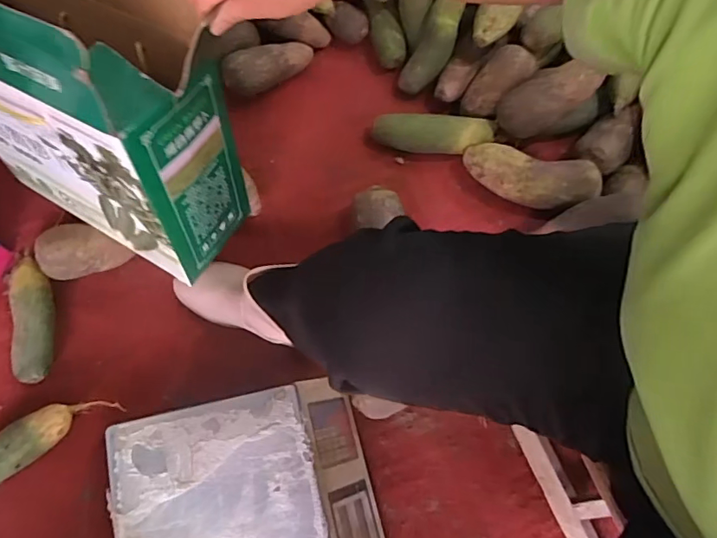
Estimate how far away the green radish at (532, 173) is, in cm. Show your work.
Opposite edges: (462, 164), (601, 191)
Real span ≈ 21.7 cm
Span in the image = √((601 − 462)² + (191 − 164)²) = 142 px
Focal length ≈ 510 px
Distance from the camera = focal length × real span / span in the image = 510 × 21.7 / 142 = 77.9 cm
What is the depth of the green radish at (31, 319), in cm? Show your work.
Opposite edges: (29, 255), (35, 383)
Real span ≈ 18.1 cm
Span in the image = √((35 − 29)² + (383 − 255)²) = 128 px
Distance from the camera = focal length × real span / span in the image = 510 × 18.1 / 128 = 72.1 cm
